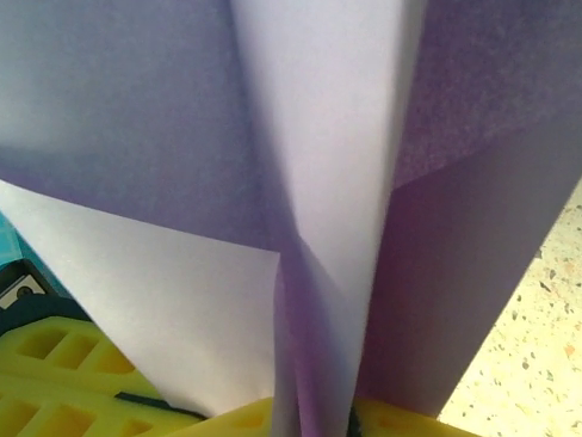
Say whether the surface at (23, 430) sits closer to the lens than the surface at (57, 141) does. True or false? false
Given the surface at (1, 425) and the surface at (266, 122), return the one farther from the camera. I'd go with the surface at (1, 425).
Please identify which of the surface at (348, 194) and the surface at (512, 262) is nearest the camera. Pretty sure it's the surface at (348, 194).
What's the distance from my viewpoint to the surface at (502, 143)? The camera is 6.8 cm from the surface at (502, 143).
Please compute the straight-line distance between the surface at (348, 194) and the surface at (57, 141). I get 4.3 cm.
